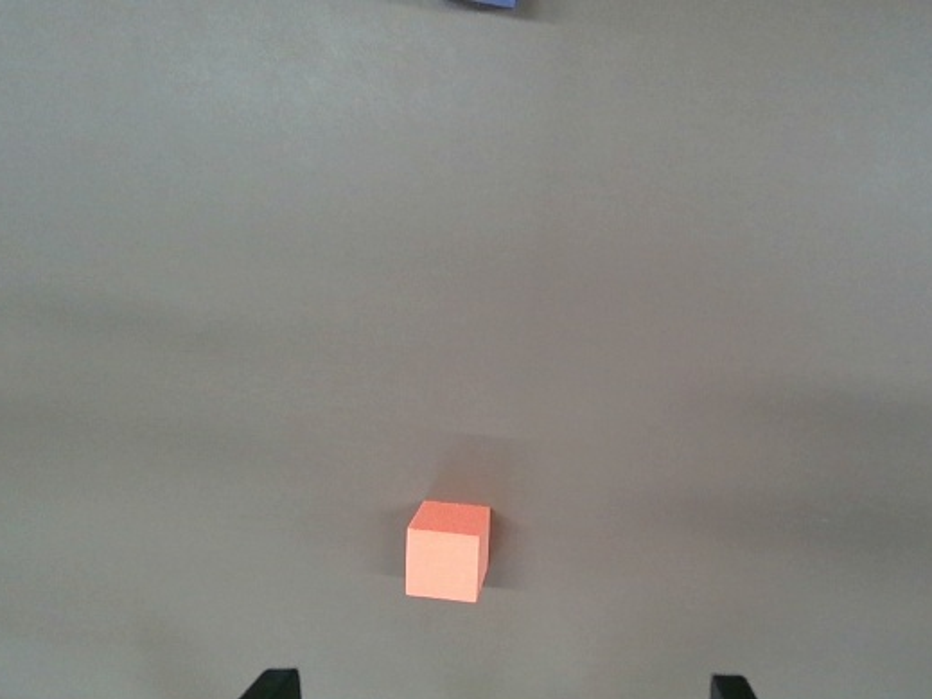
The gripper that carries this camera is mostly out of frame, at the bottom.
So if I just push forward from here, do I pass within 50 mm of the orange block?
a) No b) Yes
a)
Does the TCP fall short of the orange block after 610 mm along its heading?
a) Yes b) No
b)
